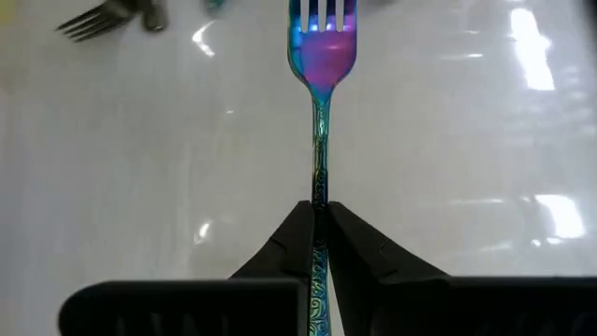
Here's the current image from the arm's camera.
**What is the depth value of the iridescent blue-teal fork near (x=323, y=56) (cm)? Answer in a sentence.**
In camera coordinates, the iridescent blue-teal fork near (x=323, y=56) has a depth of 10.6cm.

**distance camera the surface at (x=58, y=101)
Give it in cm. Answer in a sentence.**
Seen from the camera, the surface at (x=58, y=101) lies at a depth of 22.6cm.

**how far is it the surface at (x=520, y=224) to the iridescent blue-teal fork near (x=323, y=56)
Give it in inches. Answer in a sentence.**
Between the surface at (x=520, y=224) and the iridescent blue-teal fork near (x=323, y=56), the distance is 9.7in.

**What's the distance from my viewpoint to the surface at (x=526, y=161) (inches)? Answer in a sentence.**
Measured from the camera, the surface at (x=526, y=161) is 10.5in away.

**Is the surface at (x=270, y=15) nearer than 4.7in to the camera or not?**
No

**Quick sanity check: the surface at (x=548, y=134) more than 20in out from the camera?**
No

